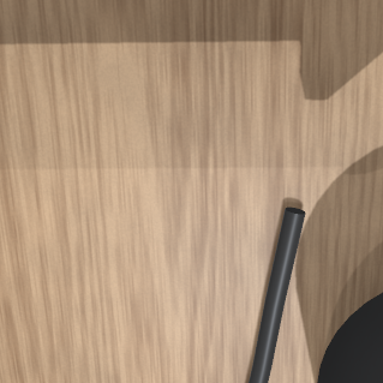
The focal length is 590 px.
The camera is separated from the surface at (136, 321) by 21 centimeters.
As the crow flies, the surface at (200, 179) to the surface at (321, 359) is 8 centimeters.
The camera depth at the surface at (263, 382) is 21 centimeters.
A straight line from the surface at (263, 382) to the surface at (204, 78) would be 11 centimeters long.
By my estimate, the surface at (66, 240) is 20 centimeters from the camera.
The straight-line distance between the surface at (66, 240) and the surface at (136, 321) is 4 centimeters.
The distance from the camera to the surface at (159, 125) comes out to 19 centimeters.
